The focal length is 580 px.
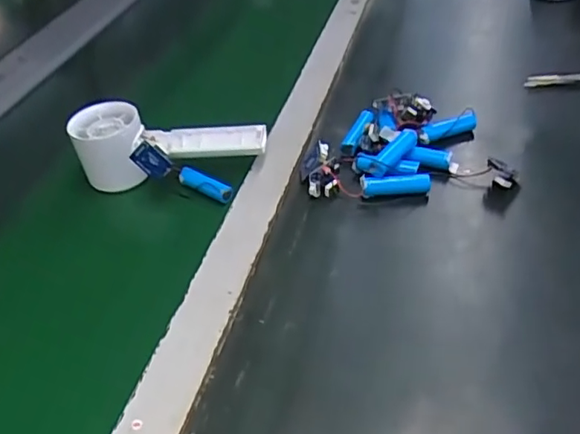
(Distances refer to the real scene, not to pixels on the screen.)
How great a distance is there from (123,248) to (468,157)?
0.985ft

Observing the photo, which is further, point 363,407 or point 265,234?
point 265,234

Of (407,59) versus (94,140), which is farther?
(407,59)

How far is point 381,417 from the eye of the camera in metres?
0.314

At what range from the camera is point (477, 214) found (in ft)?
1.431

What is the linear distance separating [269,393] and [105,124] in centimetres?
27.9

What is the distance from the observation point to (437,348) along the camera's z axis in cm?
34.1

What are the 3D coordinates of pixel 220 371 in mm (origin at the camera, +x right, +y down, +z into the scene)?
(-40, 89, 338)

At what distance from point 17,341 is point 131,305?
0.106 m

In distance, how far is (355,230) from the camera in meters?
0.423

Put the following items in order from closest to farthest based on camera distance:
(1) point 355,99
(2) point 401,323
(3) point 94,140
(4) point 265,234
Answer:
(2) point 401,323 < (4) point 265,234 < (3) point 94,140 < (1) point 355,99

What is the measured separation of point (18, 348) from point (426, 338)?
369 millimetres

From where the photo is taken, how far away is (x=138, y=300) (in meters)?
0.521

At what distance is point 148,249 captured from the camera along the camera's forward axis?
1.664 ft

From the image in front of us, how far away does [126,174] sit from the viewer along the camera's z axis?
1.589 ft

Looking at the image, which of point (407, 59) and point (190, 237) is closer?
point (190, 237)

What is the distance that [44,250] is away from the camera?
1.696 ft

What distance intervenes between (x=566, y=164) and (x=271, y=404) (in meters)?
0.310

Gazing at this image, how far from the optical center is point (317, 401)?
1.057 feet

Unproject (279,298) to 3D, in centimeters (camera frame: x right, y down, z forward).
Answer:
(-0.7, 5.2, 37.4)

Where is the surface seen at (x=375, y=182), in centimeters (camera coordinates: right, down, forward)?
(6.4, -2.6, 44.0)

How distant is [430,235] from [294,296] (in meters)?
0.111

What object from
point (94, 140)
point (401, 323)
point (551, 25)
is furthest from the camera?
point (551, 25)
